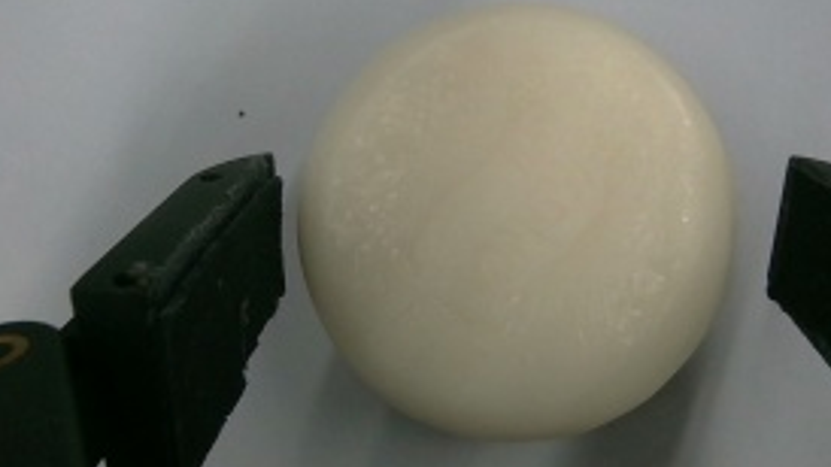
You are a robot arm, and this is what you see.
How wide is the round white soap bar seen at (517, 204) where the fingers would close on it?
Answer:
6 cm
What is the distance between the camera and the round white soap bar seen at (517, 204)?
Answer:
9 cm
